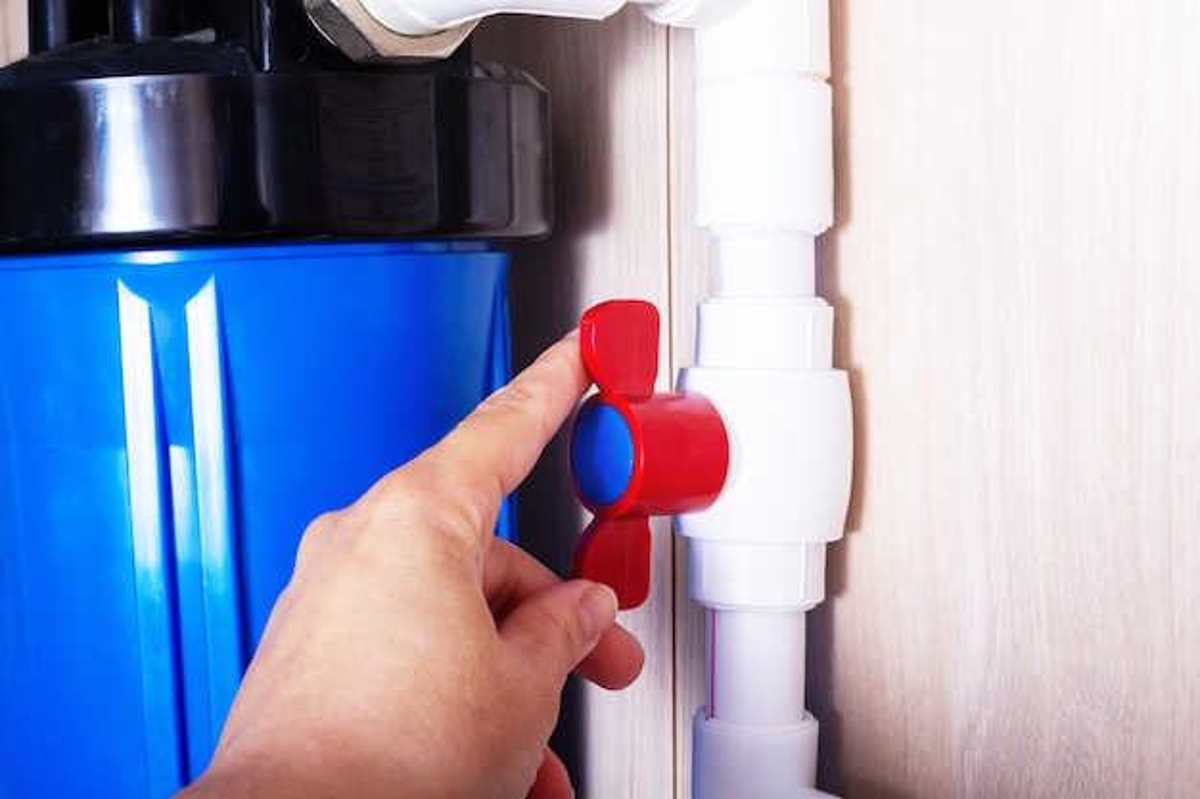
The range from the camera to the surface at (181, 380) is 43.5 centimetres.
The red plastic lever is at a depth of 42.4 centimetres.
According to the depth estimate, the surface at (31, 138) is 42.7 centimetres from the camera.
